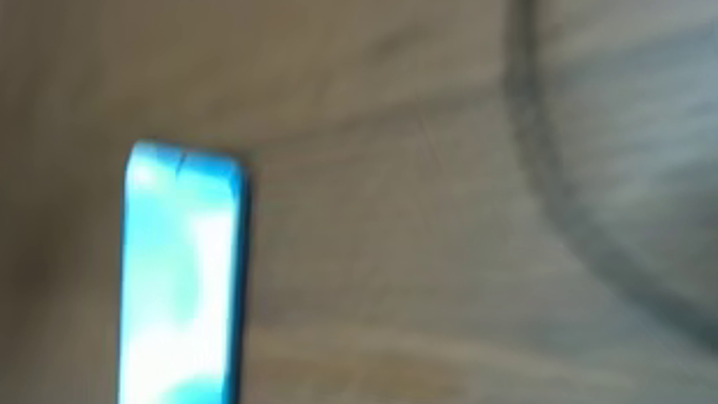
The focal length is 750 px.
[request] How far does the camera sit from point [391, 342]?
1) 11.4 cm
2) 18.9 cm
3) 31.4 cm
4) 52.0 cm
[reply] 3)
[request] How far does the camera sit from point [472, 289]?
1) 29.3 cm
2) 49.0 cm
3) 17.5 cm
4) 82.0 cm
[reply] 1)
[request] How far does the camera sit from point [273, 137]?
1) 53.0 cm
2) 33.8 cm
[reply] 2)
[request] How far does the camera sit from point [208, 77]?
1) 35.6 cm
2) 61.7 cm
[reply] 1)
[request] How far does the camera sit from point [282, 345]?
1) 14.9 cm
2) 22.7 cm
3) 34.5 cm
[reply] 3)
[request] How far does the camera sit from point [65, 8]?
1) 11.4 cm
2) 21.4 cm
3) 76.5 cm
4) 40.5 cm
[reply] 4)
